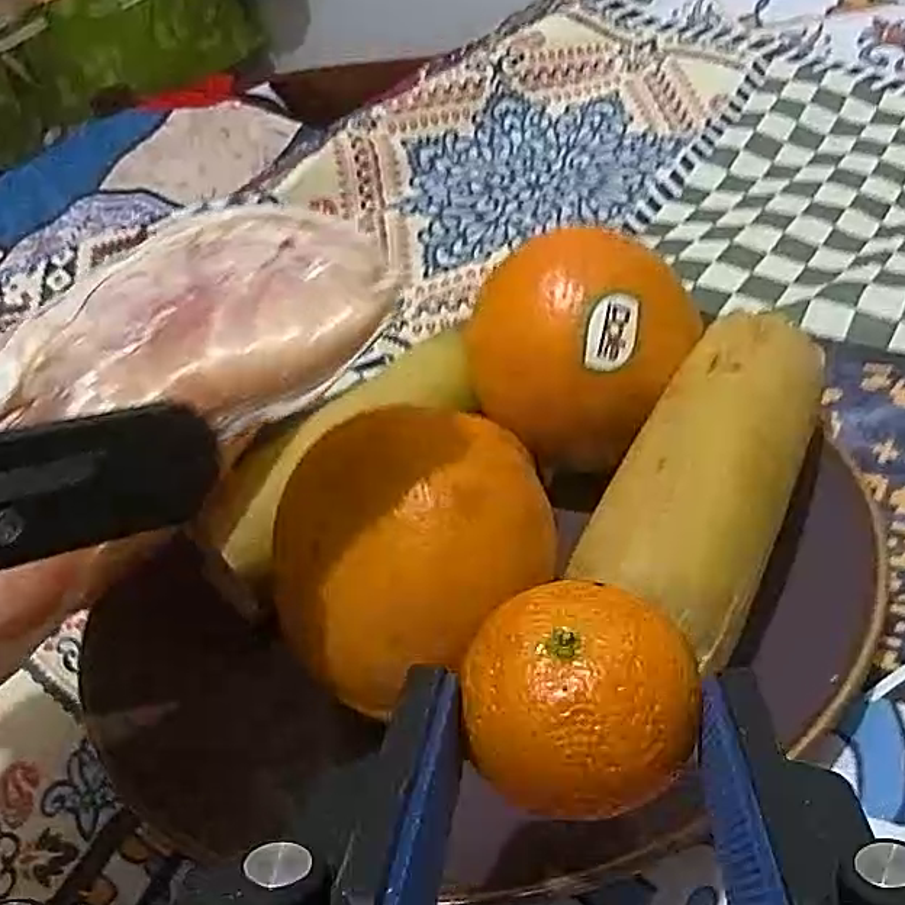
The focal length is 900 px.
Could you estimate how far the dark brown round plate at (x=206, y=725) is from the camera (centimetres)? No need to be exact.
roughly 19 cm
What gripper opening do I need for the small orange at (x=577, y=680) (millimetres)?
roughly 31 mm
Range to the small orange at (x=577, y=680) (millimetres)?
roughly 110 mm
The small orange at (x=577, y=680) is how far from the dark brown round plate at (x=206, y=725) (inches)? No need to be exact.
roughly 5 in
